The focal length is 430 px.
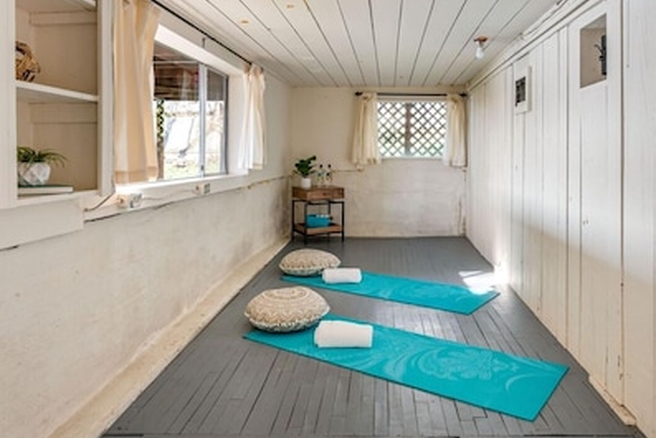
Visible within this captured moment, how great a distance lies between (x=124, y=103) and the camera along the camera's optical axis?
6.88 feet

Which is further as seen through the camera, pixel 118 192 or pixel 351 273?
pixel 351 273

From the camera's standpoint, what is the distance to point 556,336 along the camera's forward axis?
2550 millimetres

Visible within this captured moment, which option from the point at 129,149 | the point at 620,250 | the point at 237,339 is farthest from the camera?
the point at 237,339

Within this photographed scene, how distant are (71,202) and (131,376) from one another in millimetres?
947

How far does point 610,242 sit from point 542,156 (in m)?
0.99

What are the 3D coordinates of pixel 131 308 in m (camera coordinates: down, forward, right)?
(0.44, 2.39, -0.98)

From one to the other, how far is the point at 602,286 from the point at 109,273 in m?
2.33

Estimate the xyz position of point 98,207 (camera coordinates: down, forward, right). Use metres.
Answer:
(-0.07, 2.01, -0.98)

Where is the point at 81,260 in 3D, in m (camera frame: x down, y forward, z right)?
(0.16, 1.97, -1.01)

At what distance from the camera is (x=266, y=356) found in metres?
2.53

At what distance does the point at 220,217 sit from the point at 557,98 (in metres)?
2.73

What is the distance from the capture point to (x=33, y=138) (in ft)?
5.96

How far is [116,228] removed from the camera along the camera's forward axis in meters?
2.22

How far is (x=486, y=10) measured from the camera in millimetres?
2397

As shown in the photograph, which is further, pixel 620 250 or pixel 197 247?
pixel 197 247

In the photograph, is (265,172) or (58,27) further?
(265,172)

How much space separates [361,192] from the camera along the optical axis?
5.93 m

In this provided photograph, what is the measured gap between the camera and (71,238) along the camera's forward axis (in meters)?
1.90

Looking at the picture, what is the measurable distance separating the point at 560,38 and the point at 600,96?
2.20 ft

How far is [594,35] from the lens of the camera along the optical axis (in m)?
2.05

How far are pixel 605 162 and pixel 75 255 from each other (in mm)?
2345

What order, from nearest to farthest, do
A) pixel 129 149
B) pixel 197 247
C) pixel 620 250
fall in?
pixel 620 250 → pixel 129 149 → pixel 197 247
